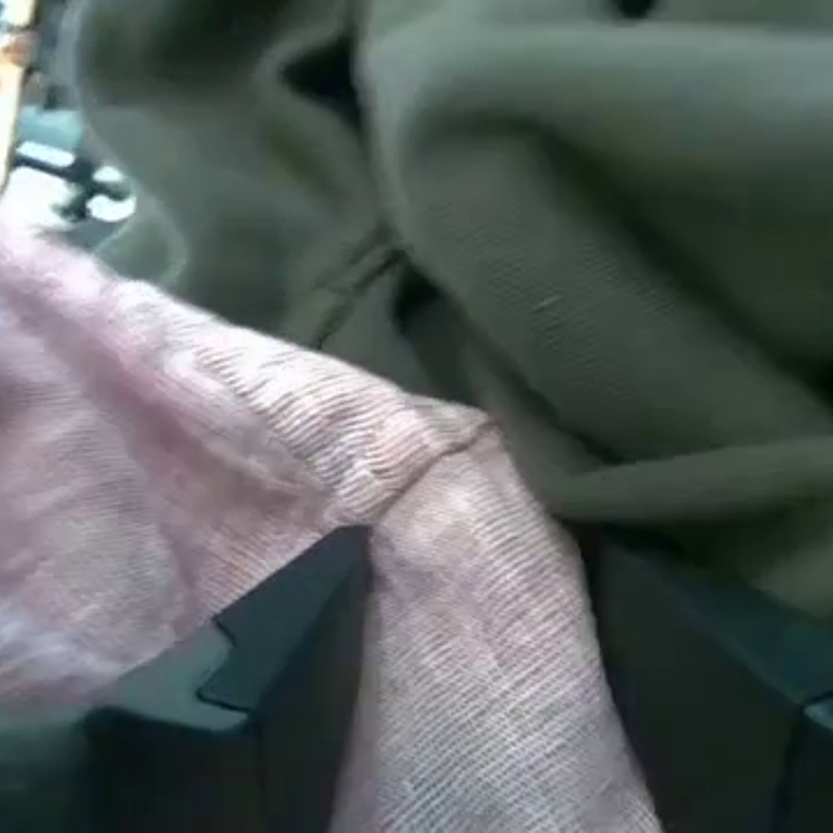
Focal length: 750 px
Prompt: A puck slides from the pink weave at (10, 461) horizontally toward the right border of the image. Will it go over the image's central vertical line?
Response: yes

Prompt: If the pink weave at (10, 461) gets towed away from the middle of the image, which side goes last, left or right?
Response: right

